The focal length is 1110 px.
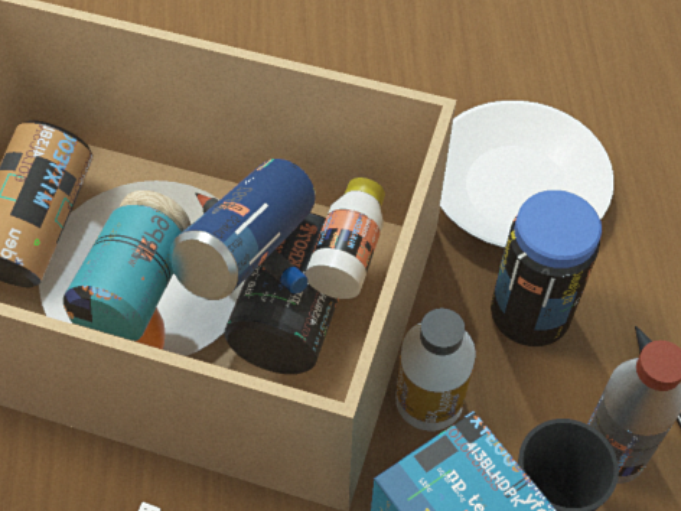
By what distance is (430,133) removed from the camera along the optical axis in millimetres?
831

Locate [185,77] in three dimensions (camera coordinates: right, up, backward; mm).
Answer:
(-121, 139, -864)

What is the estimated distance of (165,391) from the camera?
729 mm

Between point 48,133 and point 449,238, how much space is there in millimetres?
342

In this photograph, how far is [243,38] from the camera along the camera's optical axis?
1062mm

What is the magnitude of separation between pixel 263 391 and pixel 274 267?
16.1cm

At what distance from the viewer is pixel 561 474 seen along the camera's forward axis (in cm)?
80.4

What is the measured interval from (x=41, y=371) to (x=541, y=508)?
14.18 inches

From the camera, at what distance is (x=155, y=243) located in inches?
30.48

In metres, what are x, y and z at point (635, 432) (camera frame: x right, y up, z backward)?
(0.198, -0.119, -0.752)

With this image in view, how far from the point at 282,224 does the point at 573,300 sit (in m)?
0.227

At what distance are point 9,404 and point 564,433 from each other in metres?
0.417

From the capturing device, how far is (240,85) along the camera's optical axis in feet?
2.796

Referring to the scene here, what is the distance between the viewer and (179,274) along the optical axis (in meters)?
0.756

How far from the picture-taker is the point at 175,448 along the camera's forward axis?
0.815m

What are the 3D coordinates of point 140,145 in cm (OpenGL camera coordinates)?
(-17.4, 9.6, -96.3)

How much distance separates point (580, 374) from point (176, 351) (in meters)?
0.317

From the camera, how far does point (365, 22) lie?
107.4 cm
